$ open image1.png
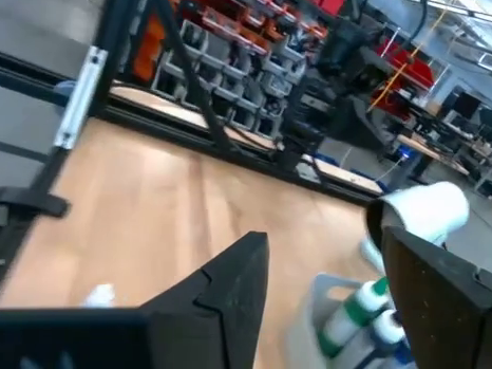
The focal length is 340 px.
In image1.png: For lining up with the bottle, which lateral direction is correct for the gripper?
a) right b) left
a) right
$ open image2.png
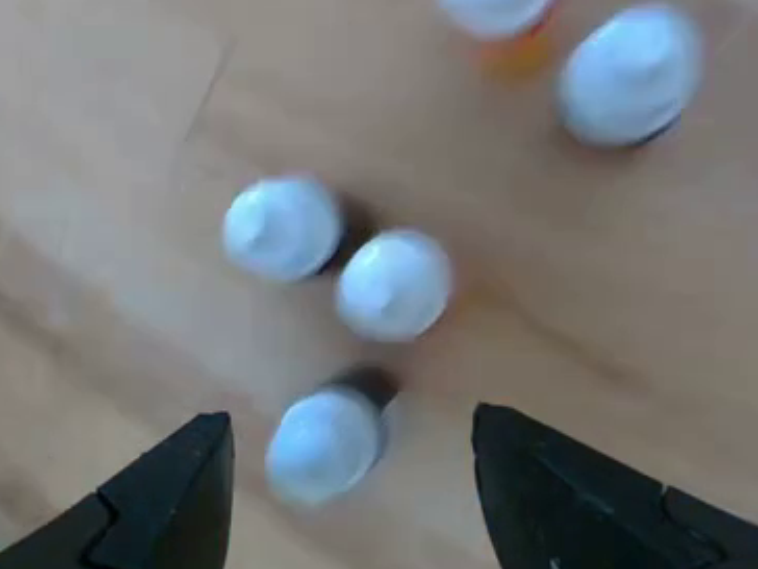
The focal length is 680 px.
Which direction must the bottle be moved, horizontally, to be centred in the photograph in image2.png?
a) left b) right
a) left
